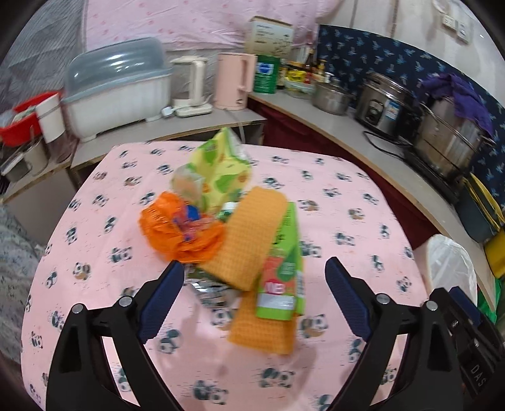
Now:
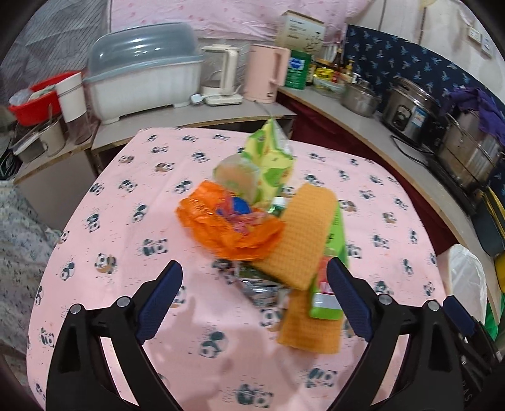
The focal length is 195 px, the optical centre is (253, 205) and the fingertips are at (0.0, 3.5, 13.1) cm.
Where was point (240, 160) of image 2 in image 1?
[184, 170]
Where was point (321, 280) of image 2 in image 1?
[266, 281]
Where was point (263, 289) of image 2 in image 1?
[208, 289]
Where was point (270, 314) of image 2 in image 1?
[221, 313]
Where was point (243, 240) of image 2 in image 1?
[186, 244]
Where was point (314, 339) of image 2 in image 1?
[266, 338]
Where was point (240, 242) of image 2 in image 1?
[182, 246]
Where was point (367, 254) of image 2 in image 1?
[328, 253]
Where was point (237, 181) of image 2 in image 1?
[186, 190]
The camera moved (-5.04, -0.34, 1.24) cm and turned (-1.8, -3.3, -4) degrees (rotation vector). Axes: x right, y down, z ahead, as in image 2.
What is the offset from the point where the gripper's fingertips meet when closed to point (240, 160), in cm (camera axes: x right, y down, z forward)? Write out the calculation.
Same point in image 1: (184, 170)
Lens distortion: too large to triangulate
Depth ≈ 20.3 cm
Right of the camera = (x − centre x) × depth ÷ focal length = (240 − 253) × 20.3 ÷ 195 = -1.4 cm
Down from the camera = (y − centre y) × depth ÷ focal length = (160 − 205) × 20.3 ÷ 195 = -4.7 cm
Offset = (right, down, depth) − fingertips = (-1.4, -4.7, 20.3) − (0.0, 3.5, 13.1) = (-1.4, -8.2, 7.2) cm
Would closing now pinch that exact spot? no
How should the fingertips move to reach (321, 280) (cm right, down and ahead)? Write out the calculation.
Same point in image 1: (266, 281)
Lens distortion: too large to triangulate
Depth ≈ 18.3 cm
Right of the camera ≈ 7.1 cm
Down from the camera ≈ 7.9 cm
Offset = (right, down, depth) − fingertips = (7.1, 7.9, 18.3) − (0.0, 3.5, 13.1) = (7.1, 4.4, 5.2) cm
Would closing now pinch that exact spot? no
